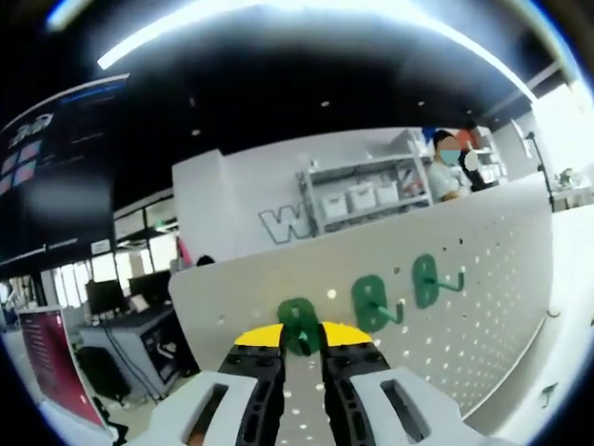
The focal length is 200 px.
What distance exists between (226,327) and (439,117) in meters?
4.124

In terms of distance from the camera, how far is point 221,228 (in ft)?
7.920

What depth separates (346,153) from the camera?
2.754 metres

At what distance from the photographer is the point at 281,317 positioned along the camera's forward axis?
0.123 m

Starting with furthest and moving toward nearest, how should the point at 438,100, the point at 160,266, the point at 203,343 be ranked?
the point at 160,266 > the point at 438,100 > the point at 203,343

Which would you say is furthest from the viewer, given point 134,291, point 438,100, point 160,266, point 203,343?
point 160,266

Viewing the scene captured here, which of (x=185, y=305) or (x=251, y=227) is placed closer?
(x=185, y=305)

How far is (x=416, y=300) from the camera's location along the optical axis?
0.130 meters

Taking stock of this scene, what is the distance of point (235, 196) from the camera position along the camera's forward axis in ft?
8.643

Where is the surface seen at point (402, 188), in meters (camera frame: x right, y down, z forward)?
(1.576, -0.532, 2.722)

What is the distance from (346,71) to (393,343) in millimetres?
2483

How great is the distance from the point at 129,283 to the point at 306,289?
374.6 cm

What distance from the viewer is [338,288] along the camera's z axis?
0.128 metres

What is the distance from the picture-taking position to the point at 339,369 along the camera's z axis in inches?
2.38

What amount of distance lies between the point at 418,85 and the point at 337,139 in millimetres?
1528

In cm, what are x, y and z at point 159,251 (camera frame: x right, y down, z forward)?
(-238.0, 46.5, 289.4)

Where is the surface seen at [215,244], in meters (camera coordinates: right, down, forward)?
(-1.016, 0.262, 2.378)

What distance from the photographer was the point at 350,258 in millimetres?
130

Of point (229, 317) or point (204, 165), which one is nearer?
point (229, 317)

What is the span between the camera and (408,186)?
2.678 meters

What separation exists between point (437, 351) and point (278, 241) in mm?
2477

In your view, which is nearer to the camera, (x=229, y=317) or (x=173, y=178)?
(x=229, y=317)

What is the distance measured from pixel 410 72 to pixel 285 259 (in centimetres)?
292.8
